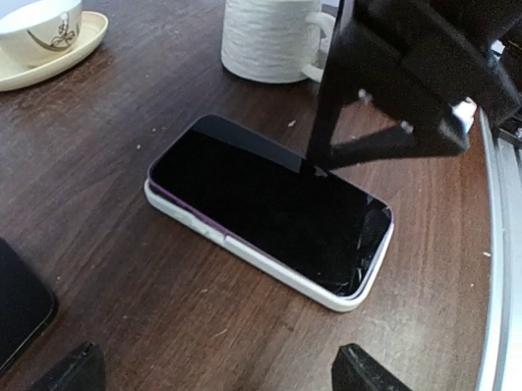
[request] To get to the white phone case located at (x=310, y=288), does the white mug located at (x=272, y=31) need to travel up or down in the frame?
[reply] down
[request] What's the sideways direction that gets the gripper clear of the white phone case located at (x=310, y=288)?
[reply] left
[request] Holding the white mug located at (x=272, y=31) in place, does the gripper have to shift left to align with it horizontally?
[reply] no
[request] Relative to where the white mug located at (x=272, y=31) is, is the white phone case located at (x=310, y=288) farther from the lens or closer to it?
[reply] closer
